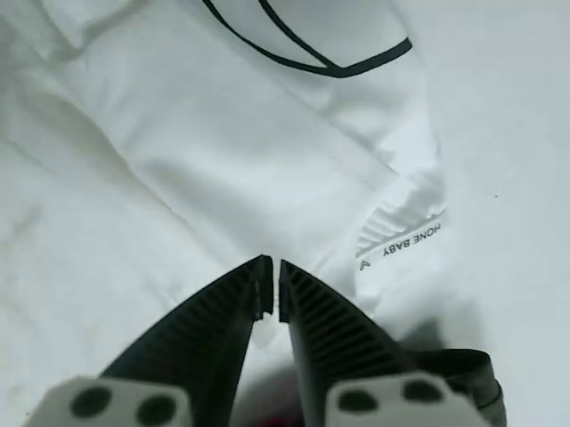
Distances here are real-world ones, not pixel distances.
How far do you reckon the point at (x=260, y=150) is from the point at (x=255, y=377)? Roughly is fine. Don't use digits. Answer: Twelve centimetres
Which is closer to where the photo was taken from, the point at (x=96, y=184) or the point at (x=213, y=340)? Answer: The point at (x=213, y=340)
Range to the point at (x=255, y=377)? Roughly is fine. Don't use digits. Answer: Twenty-one centimetres
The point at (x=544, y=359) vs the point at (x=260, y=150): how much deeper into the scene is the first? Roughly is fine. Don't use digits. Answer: Nine centimetres
